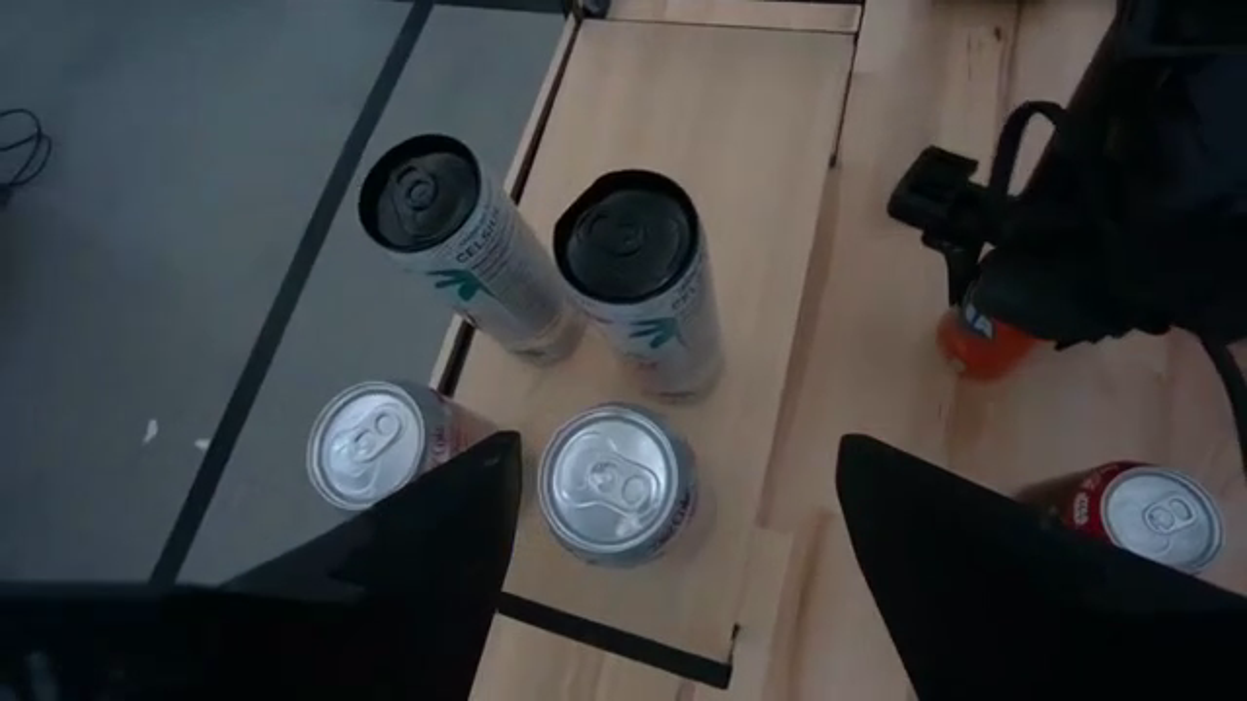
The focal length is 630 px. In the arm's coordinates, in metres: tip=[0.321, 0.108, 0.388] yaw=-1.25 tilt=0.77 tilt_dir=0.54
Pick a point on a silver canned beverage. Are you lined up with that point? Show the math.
Silver canned beverage: at (439, 215)
Spot straight below the gripper: (746, 570)
Offset right in the picture ≈ -0.106 m
Offset up in the picture ≈ 0.125 m
Picture right, in the arm's axes = (cos(yaw), sin(yaw)) = (cos(-1.25), sin(-1.25)) = (0.315, -0.949)
Picture up, in the arm's axes = (-sin(yaw), cos(yaw)) = (0.949, 0.315)
Move = offset right · picture right + offset up · picture up = -0.106 · (0.315, -0.949) + 0.125 · (0.949, 0.315) = (0.085, 0.140) m
New position = tip + move = (0.321, 0.108) + (0.085, 0.140) = (0.406, 0.248) m
Length of the move = √(0.085² + 0.140²) = 0.164 m
Lined up (within 0.02 m)? 0.164 ≥ 0.02, so no
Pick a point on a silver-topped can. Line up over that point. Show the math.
Silver-topped can: at (616, 478)
Spot straight below the gripper: (746, 570)
Offset right in the picture ≈ -0.041 m
Offset up in the picture ≈ 0.024 m
Picture right, in the arm's axes = (cos(yaw), sin(yaw)) = (cos(-1.25), sin(-1.25)) = (0.315, -0.949)
Picture up, in the arm's axes = (-sin(yaw), cos(yaw)) = (0.949, 0.315)
Move = offset right · picture right + offset up · picture up = -0.041 · (0.315, -0.949) + 0.024 · (0.949, 0.315) = (0.010, 0.046) m
New position = tip + move = (0.321, 0.108) + (0.010, 0.046) = (0.331, 0.154) m
Length of the move = √(0.010² + 0.046²) = 0.047 m
Lined up already (within 0.02 m)? 0.047 ≥ 0.02, so no
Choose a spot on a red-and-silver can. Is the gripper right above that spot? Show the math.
Red-and-silver can: at (1136, 505)
Spot straight below the gripper: (746, 570)
Offset right in the picture ≈ 0.203 m
Offset up in the picture ≈ 0.030 m
Picture right, in the arm's axes = (cos(yaw), sin(yaw)) = (cos(-1.25), sin(-1.25)) = (0.315, -0.949)
Picture up, in the arm's axes = (-sin(yaw), cos(yaw)) = (0.949, 0.315)
Move = offset right · picture right + offset up · picture up = 0.203 · (0.315, -0.949) + 0.030 · (0.949, 0.315) = (0.092, -0.183) m
New position = tip + move = (0.321, 0.108) + (0.092, -0.183) = (0.413, -0.075) m
Length of the move = √(0.092² + (-0.183)²) = 0.205 m
Lined up (within 0.02 m)? 0.205 ≥ 0.02, so no
